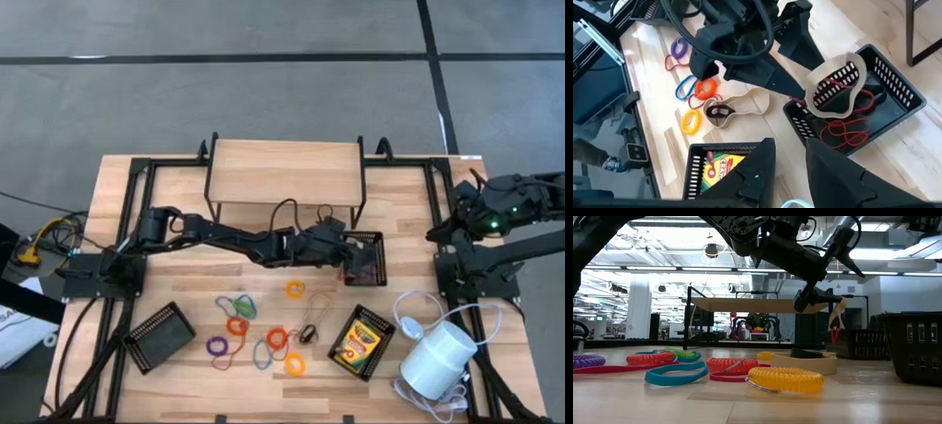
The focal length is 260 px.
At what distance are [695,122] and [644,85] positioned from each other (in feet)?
0.720

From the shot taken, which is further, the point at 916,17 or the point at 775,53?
the point at 775,53

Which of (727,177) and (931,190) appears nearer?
(727,177)

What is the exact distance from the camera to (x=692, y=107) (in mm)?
553

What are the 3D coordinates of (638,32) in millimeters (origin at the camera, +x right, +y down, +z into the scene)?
(-340, -204, 746)

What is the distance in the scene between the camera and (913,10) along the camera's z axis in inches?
9.69

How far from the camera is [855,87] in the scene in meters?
0.368

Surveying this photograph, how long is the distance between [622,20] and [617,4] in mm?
105

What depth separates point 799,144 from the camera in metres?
0.413

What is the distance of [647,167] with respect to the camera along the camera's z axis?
1.852 ft

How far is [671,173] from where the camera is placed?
1.738ft

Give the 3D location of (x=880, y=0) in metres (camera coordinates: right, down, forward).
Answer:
(0.204, -0.171, 0.415)

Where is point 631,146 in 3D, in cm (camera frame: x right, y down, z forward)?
(-26.8, 8.9, 55.1)

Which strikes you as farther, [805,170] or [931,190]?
[805,170]

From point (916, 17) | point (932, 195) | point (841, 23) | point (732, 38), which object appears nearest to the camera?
point (732, 38)

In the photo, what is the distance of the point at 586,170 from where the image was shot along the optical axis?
2.056 meters

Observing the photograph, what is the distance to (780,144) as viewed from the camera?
0.431m

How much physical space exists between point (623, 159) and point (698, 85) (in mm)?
213

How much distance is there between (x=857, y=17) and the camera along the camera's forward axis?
42.7cm

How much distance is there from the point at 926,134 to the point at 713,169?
0.326m

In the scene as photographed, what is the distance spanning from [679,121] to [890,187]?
0.538 meters

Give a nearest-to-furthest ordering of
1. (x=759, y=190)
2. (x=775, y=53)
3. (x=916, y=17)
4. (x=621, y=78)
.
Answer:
(x=759, y=190) → (x=916, y=17) → (x=775, y=53) → (x=621, y=78)

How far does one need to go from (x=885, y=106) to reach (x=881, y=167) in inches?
3.41
